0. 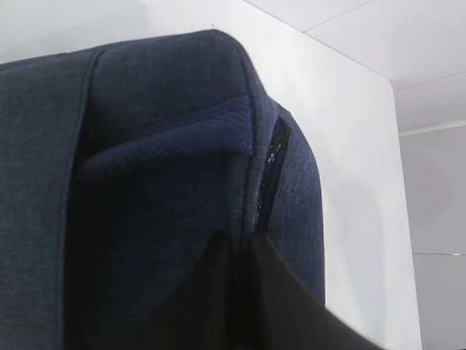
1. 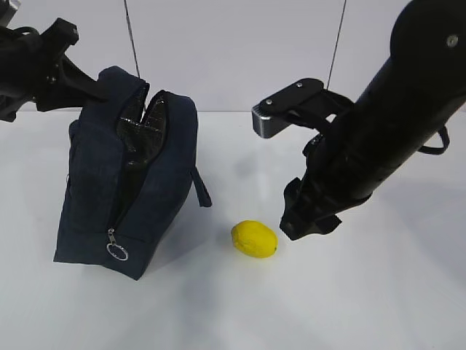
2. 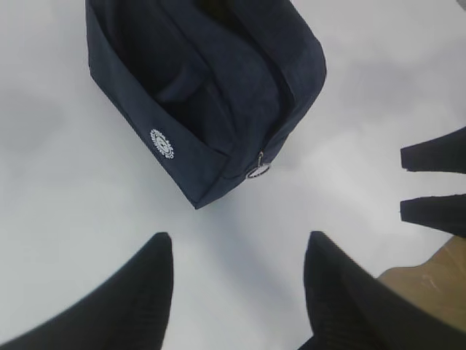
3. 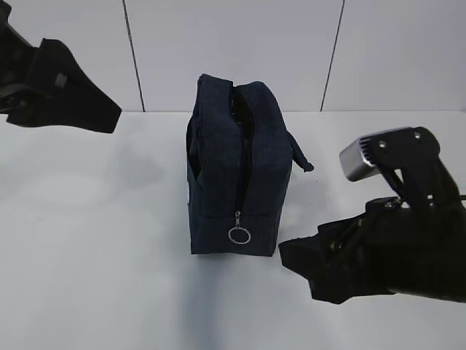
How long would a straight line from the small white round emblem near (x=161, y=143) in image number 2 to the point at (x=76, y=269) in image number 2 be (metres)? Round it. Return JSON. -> {"estimate_m": 0.17}
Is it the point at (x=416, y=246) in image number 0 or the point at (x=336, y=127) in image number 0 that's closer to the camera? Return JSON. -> {"estimate": "point at (x=336, y=127) in image number 0"}
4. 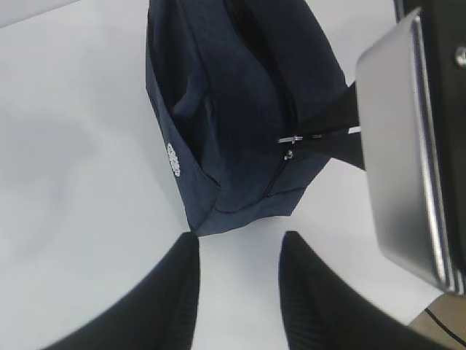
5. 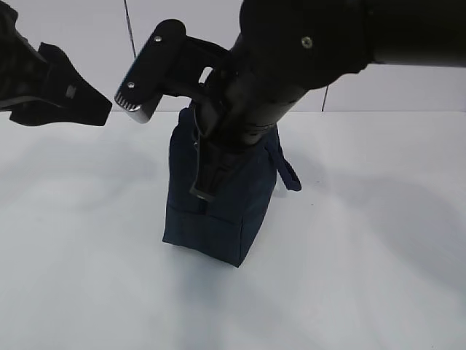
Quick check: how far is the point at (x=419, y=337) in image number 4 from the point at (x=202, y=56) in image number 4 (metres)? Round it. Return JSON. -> {"estimate_m": 0.22}
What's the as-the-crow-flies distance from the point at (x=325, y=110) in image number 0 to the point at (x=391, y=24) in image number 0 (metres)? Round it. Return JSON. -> {"estimate_m": 0.17}
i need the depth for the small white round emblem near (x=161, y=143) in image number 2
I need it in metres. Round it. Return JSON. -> {"estimate_m": 0.32}
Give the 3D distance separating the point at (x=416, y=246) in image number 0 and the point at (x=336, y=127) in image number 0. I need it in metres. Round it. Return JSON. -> {"estimate_m": 0.70}
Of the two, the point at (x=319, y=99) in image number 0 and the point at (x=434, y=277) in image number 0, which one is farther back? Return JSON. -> {"estimate": "point at (x=434, y=277) in image number 0"}
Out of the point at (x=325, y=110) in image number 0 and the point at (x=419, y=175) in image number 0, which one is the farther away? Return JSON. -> {"estimate": "point at (x=419, y=175) in image number 0"}
